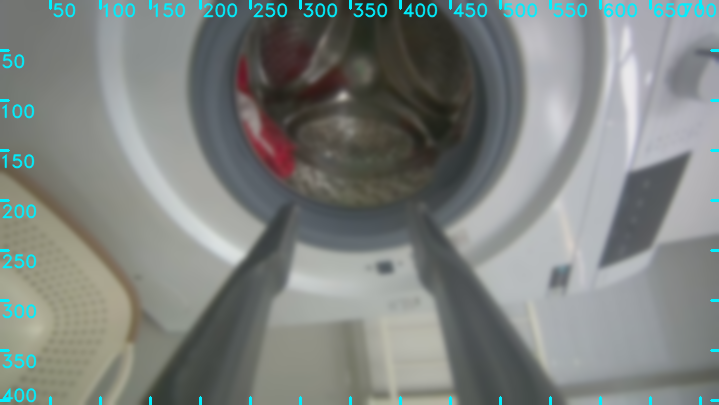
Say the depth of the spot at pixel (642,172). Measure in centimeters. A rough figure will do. ~30 cm.
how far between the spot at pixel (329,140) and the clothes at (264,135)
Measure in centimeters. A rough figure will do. ~29 cm.
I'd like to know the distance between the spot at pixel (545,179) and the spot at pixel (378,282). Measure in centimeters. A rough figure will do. ~26 cm.
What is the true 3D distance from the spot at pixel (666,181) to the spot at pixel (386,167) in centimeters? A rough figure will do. ~53 cm.
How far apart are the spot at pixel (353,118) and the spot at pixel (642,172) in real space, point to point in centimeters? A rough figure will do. ~53 cm.
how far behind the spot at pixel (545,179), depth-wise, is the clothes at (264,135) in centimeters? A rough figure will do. ~13 cm.
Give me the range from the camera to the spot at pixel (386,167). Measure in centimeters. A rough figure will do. ~75 cm.
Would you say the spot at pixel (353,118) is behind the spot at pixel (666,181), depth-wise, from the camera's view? Yes.
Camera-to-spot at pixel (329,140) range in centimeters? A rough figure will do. ~72 cm.
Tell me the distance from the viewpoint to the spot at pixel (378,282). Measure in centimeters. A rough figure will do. ~43 cm.
